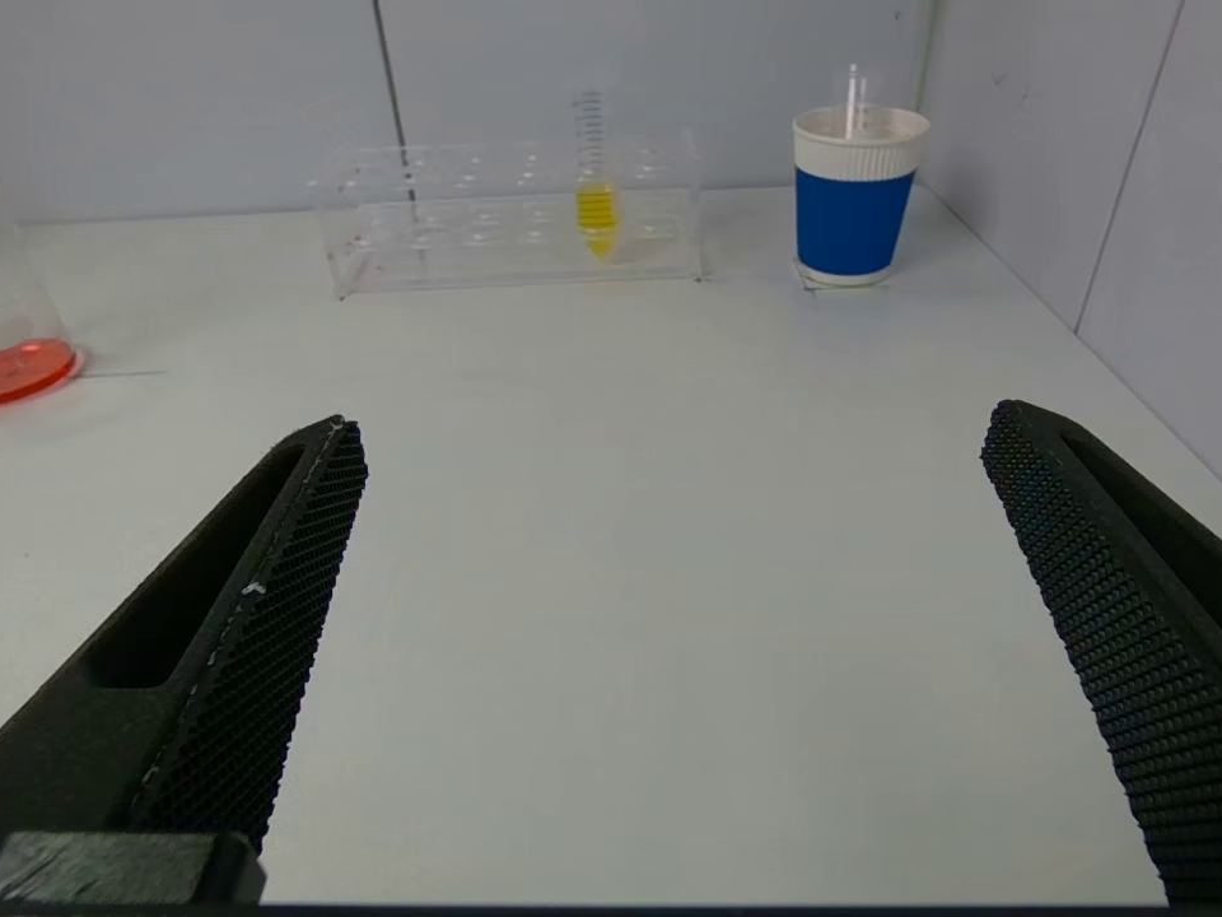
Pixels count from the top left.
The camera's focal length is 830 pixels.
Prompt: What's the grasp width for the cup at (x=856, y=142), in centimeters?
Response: 6 cm

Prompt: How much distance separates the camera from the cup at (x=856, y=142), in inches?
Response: 18 in

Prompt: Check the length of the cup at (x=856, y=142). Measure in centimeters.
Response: 11 cm

